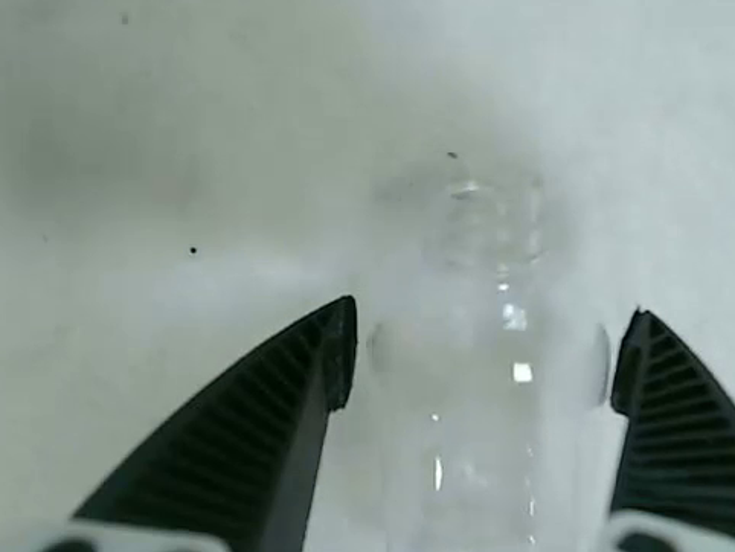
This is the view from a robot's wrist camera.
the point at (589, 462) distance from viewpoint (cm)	16.8
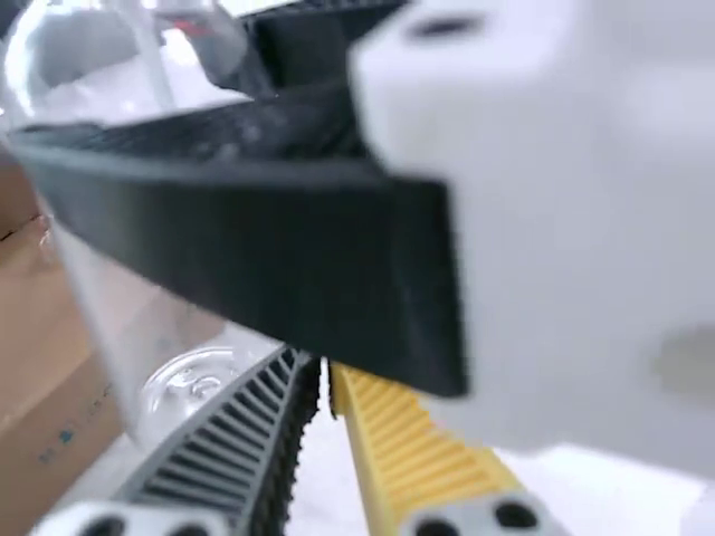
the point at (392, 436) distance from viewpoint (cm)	9.9
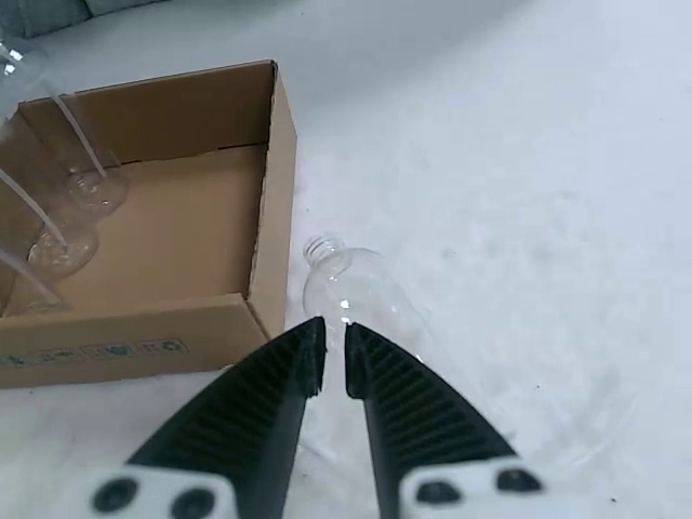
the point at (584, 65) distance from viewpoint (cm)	31.8
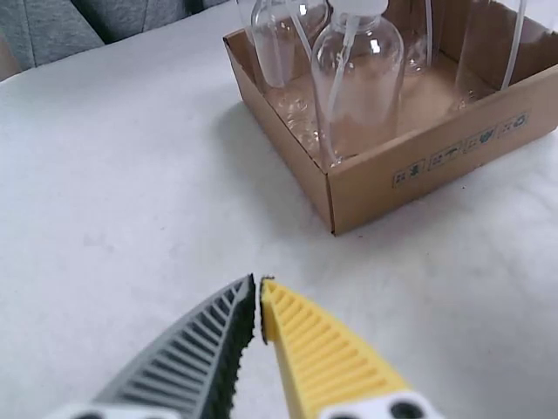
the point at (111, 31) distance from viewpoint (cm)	44.7
